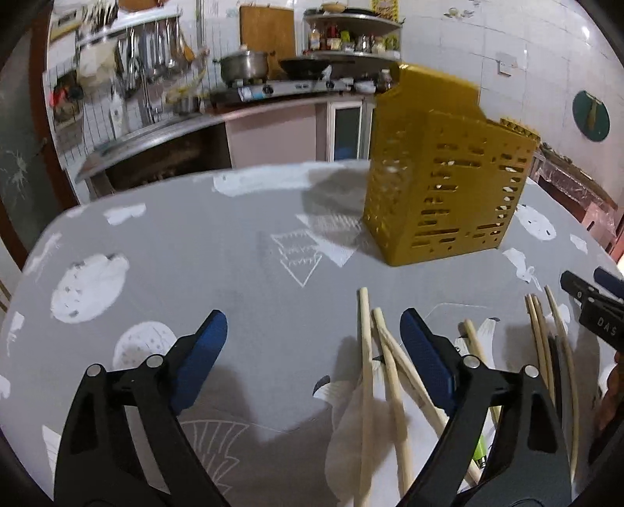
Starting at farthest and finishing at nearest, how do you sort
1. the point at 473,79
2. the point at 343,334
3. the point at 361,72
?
the point at 361,72, the point at 473,79, the point at 343,334

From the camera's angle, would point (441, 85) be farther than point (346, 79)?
No

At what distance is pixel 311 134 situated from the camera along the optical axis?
3.978 feet

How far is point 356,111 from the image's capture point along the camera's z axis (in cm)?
129.0

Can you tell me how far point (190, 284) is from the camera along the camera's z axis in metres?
0.178

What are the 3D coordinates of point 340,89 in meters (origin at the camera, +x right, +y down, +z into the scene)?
(0.167, -0.935, 1.185)

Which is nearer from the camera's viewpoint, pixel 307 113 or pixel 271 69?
pixel 307 113

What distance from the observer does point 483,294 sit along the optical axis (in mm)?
169

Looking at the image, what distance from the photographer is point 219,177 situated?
0.999ft

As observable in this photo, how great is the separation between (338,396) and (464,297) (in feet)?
0.422

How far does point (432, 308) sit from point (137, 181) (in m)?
1.006

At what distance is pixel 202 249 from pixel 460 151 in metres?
0.229

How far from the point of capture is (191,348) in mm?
76

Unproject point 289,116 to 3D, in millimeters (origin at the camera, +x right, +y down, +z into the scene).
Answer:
(-111, -642, 1040)

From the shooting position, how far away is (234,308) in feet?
0.539

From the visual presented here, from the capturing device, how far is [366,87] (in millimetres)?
1360

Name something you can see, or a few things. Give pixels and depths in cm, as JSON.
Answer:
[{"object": "sink", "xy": [155, 133], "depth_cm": 68.8}, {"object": "pot", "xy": [243, 68], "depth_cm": 87.4}, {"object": "yellow perforated utensil holder", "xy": [448, 187], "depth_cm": 15.5}, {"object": "grey patterned tablecloth", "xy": [233, 273], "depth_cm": 18.8}]

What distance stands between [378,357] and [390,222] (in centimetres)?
10.8
